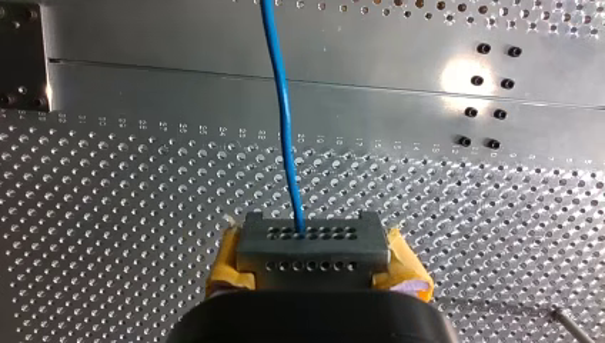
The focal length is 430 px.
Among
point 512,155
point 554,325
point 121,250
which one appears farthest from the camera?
point 554,325

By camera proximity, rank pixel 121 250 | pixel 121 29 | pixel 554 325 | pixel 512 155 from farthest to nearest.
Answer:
pixel 554 325
pixel 121 250
pixel 512 155
pixel 121 29

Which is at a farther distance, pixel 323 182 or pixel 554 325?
pixel 554 325

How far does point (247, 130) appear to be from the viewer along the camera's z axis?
437 mm

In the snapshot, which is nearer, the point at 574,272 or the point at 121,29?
the point at 121,29

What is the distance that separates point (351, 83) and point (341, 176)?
0.315ft

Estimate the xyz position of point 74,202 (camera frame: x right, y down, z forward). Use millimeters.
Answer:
(-244, 20, 459)

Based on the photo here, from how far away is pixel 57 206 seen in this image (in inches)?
18.16

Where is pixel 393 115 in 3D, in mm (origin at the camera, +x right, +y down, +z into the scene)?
(89, -69, 432)

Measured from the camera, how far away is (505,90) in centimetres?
42.6

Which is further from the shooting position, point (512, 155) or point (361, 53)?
point (512, 155)

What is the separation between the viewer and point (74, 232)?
469 mm

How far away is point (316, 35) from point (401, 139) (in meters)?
0.134

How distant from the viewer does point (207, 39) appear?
0.409 meters

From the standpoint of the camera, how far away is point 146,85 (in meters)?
0.422

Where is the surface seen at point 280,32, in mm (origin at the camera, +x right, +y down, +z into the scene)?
(-23, -143, 407)

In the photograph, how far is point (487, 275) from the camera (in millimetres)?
489

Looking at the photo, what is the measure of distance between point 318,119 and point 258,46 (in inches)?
3.57

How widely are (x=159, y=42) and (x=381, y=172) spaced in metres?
0.254

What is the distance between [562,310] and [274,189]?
1.198ft

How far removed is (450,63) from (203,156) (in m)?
0.263

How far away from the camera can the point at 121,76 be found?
0.419m

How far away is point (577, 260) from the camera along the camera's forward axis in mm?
484
